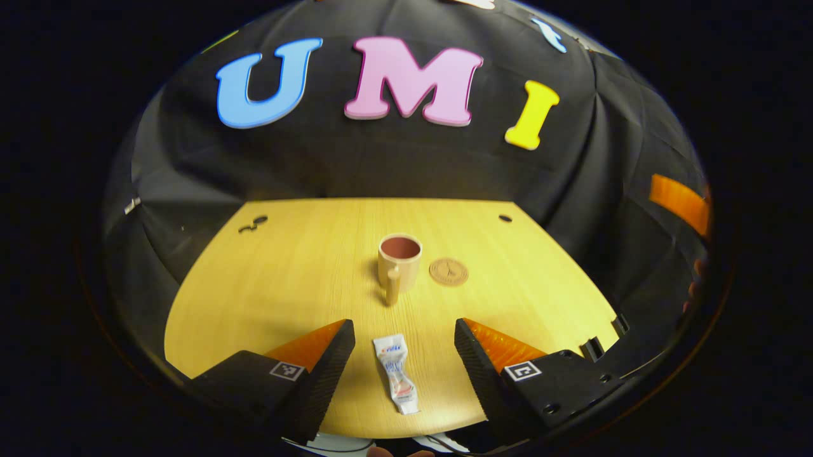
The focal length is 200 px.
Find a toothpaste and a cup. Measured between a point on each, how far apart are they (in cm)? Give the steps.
Toothpaste: pixel (390, 344), depth ≈ 27.2 cm
Cup: pixel (399, 246), depth ≈ 39.2 cm
Gap in the image plane ≈ 16.8 cm
Depth gap = 39.2 − 27.2 = 12.0 cm
Distance = √(gap in the image plane² + depth gap²) = √(16.8² + 12.0²) = 20.6 cm
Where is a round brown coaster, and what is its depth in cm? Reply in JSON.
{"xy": [447, 270], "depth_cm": 44.9}
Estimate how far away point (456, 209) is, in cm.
71.0
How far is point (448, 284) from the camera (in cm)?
41.3
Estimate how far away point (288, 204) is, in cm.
62.8
